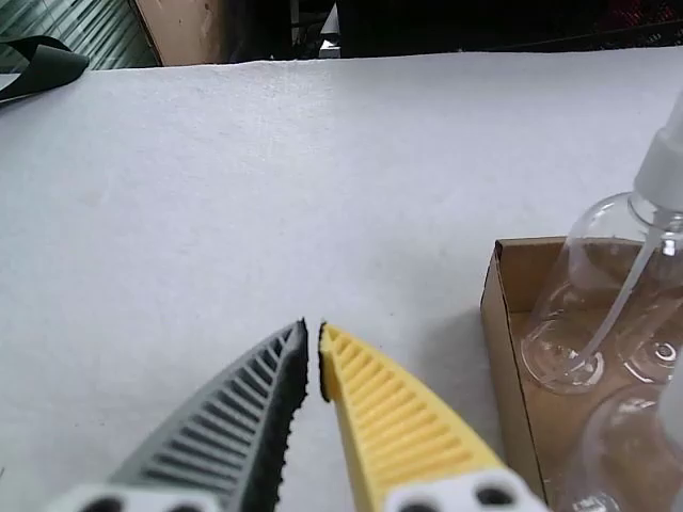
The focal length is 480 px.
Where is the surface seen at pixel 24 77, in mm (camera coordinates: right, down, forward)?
(-271, -155, 413)

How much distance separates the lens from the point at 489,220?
0.291m

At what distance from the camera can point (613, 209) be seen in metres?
0.160

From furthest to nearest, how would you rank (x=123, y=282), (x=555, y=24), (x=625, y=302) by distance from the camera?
(x=555, y=24) → (x=123, y=282) → (x=625, y=302)

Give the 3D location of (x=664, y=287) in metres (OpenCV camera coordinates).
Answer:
(0.105, 0.009, 0.156)

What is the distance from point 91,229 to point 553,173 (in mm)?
300

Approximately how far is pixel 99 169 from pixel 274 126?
13.1cm

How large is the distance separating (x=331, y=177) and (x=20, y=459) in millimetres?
229

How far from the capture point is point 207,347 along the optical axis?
24.8 cm

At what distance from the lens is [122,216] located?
1.034 ft

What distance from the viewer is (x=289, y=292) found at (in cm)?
26.6

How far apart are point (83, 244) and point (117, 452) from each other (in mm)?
141

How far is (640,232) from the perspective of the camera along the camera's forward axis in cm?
15.3

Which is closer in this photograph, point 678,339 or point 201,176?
point 678,339

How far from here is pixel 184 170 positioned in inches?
13.49

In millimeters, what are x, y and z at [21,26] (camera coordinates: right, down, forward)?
(-477, -348, 717)

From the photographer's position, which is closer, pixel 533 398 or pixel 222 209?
pixel 533 398

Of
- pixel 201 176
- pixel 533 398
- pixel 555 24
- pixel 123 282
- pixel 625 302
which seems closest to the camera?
pixel 625 302

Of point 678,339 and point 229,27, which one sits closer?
point 678,339

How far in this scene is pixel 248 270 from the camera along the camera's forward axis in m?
0.279

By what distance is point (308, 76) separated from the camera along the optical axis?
0.416 meters

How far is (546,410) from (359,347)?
13.1 centimetres

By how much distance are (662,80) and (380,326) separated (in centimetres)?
31.7
